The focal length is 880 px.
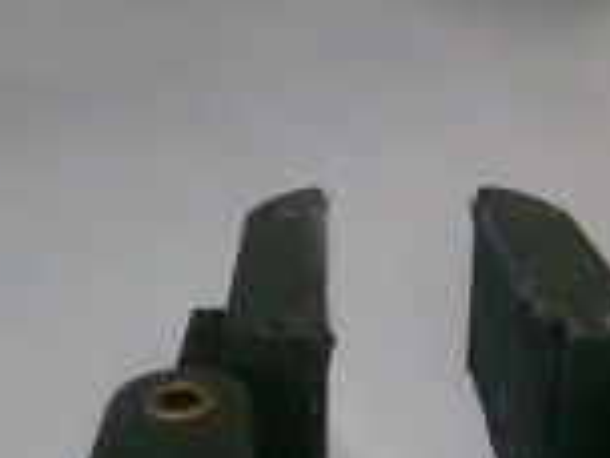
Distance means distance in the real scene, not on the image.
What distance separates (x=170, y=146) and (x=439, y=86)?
0.068m

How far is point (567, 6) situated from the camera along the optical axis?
22.4 centimetres

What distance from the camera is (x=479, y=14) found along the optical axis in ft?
0.746

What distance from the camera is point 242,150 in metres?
0.213

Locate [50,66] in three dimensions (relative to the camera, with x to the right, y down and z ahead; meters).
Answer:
(-0.070, -0.045, 0.242)

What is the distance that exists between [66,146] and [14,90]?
0.095 ft

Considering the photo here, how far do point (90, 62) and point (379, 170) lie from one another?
0.090 m

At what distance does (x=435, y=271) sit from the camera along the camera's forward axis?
18.5 cm

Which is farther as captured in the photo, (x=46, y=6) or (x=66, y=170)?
(x=46, y=6)

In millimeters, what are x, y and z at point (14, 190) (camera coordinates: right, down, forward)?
(-72, -9, 218)

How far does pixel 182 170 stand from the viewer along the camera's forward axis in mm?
212

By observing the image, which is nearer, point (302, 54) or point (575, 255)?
point (575, 255)

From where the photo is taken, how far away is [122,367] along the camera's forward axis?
0.184 metres

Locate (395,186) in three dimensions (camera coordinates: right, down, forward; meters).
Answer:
(0.021, -0.010, 0.199)

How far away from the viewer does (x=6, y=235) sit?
211mm

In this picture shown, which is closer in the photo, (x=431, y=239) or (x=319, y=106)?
(x=431, y=239)

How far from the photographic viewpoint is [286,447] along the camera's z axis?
0.078 m

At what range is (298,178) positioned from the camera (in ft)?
0.673

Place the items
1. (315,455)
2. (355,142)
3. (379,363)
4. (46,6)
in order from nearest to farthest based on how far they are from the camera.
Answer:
1. (315,455)
2. (379,363)
3. (355,142)
4. (46,6)

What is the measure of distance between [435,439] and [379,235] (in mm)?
49

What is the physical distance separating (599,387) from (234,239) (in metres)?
0.131

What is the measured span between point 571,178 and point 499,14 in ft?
0.186

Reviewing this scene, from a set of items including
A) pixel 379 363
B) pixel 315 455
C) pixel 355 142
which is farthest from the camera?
pixel 355 142
